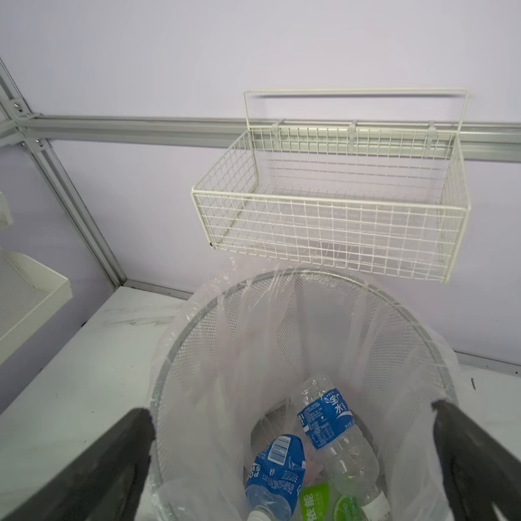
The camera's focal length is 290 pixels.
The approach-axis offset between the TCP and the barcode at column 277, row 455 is 170 millimeters.
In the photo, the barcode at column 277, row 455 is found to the left of the gripper.
